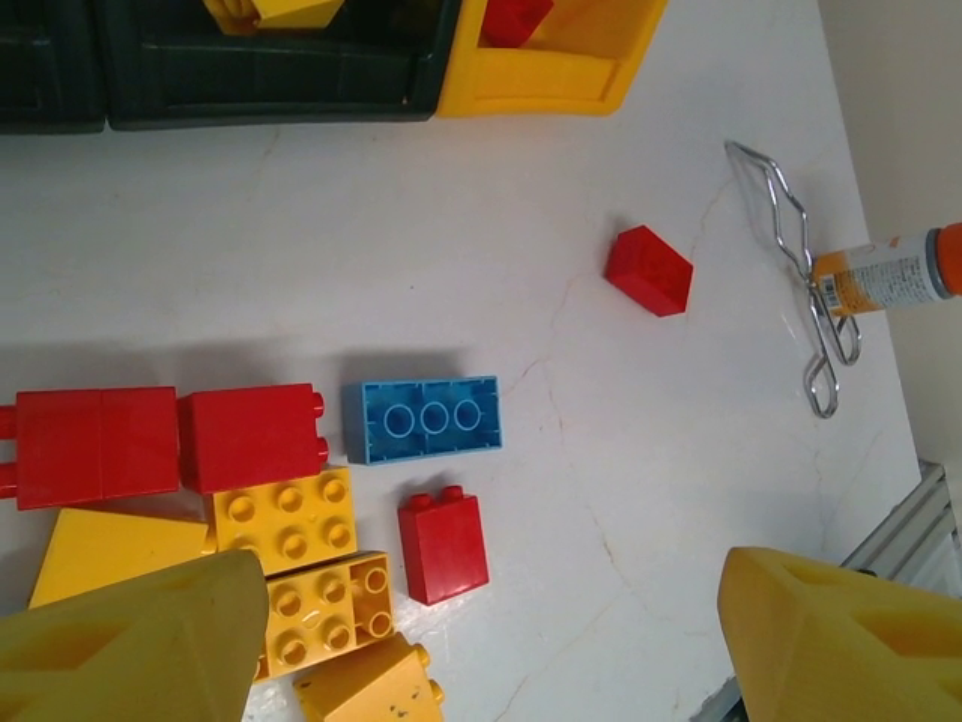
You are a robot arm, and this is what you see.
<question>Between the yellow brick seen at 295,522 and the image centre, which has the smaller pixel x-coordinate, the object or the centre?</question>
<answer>the object</answer>
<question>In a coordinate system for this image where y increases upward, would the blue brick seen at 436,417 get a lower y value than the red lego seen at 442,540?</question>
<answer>no</answer>
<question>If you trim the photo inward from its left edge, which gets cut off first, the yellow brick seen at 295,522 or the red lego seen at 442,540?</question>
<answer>the yellow brick</answer>
